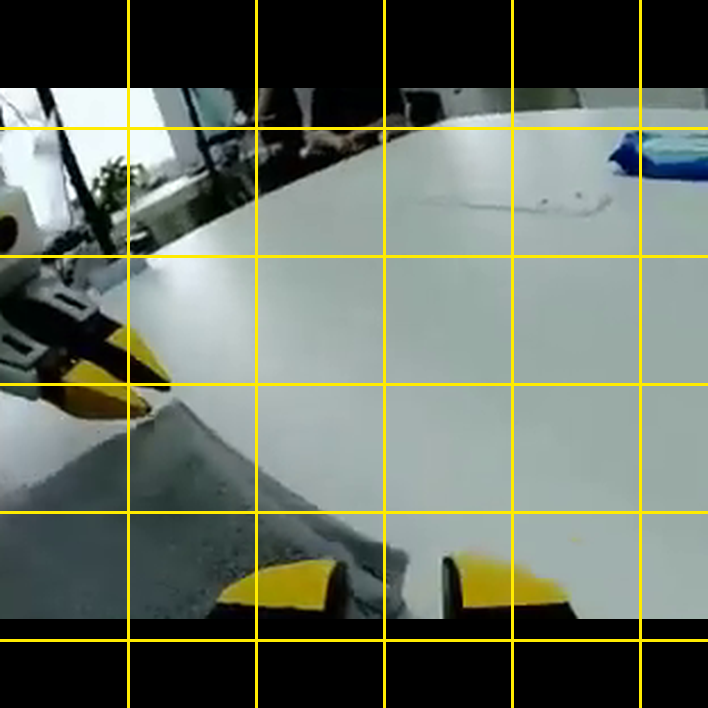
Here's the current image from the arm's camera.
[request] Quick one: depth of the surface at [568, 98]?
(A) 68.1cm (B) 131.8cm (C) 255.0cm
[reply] (C)
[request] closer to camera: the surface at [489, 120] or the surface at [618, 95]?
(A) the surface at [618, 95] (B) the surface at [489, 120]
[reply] (B)
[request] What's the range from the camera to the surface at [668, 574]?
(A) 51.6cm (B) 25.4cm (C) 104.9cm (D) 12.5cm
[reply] (D)
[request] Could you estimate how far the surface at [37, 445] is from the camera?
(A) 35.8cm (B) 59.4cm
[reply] (A)
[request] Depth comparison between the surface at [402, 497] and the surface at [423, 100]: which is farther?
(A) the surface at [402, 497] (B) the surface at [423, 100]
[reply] (B)
